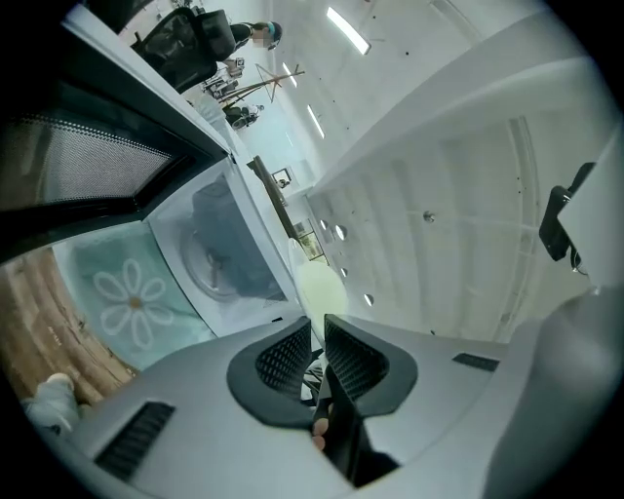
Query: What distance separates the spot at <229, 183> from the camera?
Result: Approximately 22.4 cm
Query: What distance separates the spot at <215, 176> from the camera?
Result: Approximately 22.3 cm
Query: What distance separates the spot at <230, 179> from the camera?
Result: Approximately 22.3 cm
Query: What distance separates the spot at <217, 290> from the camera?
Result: Approximately 32.2 cm
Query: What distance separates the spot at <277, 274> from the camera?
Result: Approximately 26.9 cm
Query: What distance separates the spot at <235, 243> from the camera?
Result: Approximately 47.9 cm
